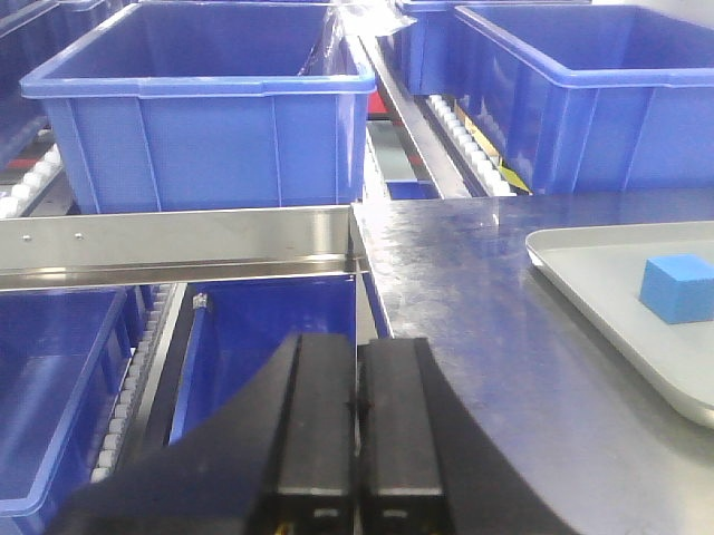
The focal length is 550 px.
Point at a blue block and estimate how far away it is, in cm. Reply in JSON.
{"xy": [677, 288], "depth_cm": 36.6}
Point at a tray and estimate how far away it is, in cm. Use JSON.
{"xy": [591, 279], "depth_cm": 44.0}
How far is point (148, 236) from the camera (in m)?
0.630
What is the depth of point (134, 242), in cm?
63.2
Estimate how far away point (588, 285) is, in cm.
43.1
